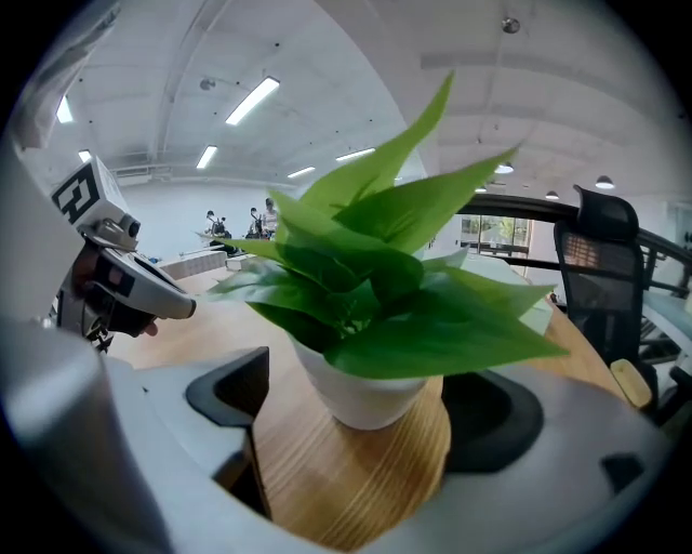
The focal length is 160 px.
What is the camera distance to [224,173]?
3.839 metres

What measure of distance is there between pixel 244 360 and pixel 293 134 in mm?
5432

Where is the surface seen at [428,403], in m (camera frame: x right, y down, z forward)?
(0.067, 0.115, 0.113)

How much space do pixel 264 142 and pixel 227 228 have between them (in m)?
2.946

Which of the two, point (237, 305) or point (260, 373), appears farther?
point (237, 305)

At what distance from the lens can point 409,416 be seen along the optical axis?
0.344 feet

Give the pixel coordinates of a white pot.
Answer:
(362,391)

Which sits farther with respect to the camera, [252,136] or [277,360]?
[252,136]

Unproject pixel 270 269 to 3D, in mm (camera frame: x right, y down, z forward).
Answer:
(-50, -2, 93)

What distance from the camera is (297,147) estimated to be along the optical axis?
4.273 meters

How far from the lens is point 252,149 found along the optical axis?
379.9cm

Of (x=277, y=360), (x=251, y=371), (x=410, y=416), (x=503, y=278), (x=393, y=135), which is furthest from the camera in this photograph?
(x=393, y=135)

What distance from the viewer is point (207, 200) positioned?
378.1 centimetres

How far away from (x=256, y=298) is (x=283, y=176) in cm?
715.2

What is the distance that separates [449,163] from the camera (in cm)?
443.3

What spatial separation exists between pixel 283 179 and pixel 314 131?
257.4 cm

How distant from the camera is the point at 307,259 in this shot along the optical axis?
83 mm

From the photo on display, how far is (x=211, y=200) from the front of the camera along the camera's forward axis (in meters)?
3.901
